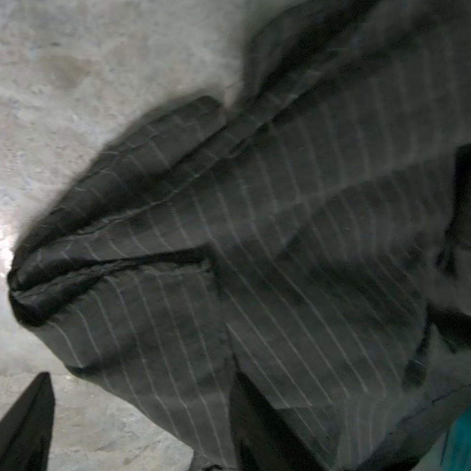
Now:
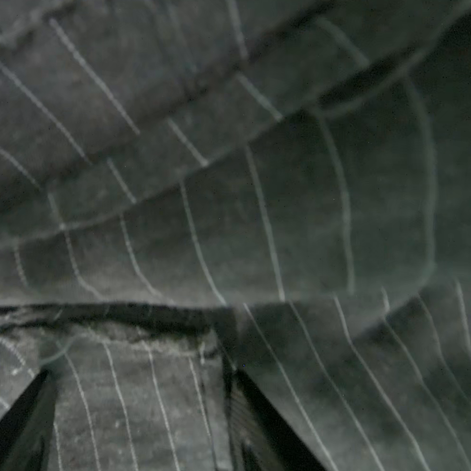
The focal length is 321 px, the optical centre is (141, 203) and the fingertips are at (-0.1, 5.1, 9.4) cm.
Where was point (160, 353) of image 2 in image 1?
[184, 274]
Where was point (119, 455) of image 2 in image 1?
[171, 337]
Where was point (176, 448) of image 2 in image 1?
[199, 326]
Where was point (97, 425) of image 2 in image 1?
[157, 325]
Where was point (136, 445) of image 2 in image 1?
[179, 329]
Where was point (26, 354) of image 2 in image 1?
[119, 285]
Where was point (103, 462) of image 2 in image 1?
[163, 344]
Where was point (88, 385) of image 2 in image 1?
[150, 302]
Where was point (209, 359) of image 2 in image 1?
[207, 273]
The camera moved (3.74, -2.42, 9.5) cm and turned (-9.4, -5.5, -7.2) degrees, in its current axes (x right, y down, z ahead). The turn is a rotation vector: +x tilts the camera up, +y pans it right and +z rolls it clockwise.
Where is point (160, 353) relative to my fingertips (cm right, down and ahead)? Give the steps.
Same point in image 1: (184, 274)
Lens distortion: small
With the camera's turn undone = (184, 274) rotated by (9.4, 5.5, 7.2) degrees = (208, 228)
Parallax in y = 228 − 353 = -125 px
Pixels from centre = 228 − 203 = 25 px
Depth = (focal length × move down − pixels from centre × move ahead) ÷ parallax = (321 × (-2.42) − 25 × 9.5) ÷ (-125) = (-776.82 − 237.5) ÷ (-125) = -1014.32 ÷ (-125) = 8.1 cm
Right of the camera ≈ 0.5 cm
Down from the camera ≈ 3.6 cm
From the fingertips = (right, down, depth) − fingertips = (0.5, 3.6, 8.1) − (-0.1, 5.1, 9.4) = (0.6, -1.5, -1.3) cm
If I closed now, would that point be between the fingertips? no
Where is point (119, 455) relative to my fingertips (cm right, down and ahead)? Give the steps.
Same point in image 1: (171, 337)
Lens distortion: small
With the camera's turn undone = (171, 337) rotated by (9.4, 5.5, 7.2) degrees = (187, 284)
Parallax in y = 284 − 455 = -171 px
Pixels from centre = 284 − 203 = 81 px
Depth = (focal length × move down − pixels from centre × move ahead) ÷ parallax = (321 × (-2.42) − 81 × 9.5) ÷ (-171) = (-776.82 − 769.5) ÷ (-171) = -1546.32 ÷ (-171) = 9.0 cm
Right of the camera ≈ -0.6 cm
Down from the camera ≈ 6.7 cm
From the fingertips = (right, down, depth) − fingertips = (-0.6, 6.7, 9.0) − (-0.1, 5.1, 9.4) = (-0.5, 1.6, -0.4) cm
If I closed now, would that point be between the fingertips? maybe
